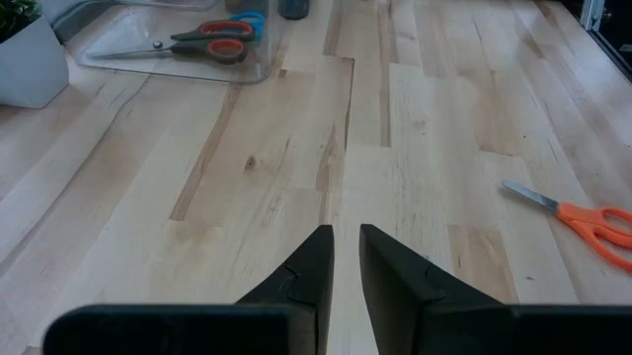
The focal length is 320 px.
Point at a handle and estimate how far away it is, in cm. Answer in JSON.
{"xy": [227, 50], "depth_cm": 38.5}
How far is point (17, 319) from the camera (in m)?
0.20
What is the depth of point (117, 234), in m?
0.24
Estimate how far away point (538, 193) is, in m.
0.28
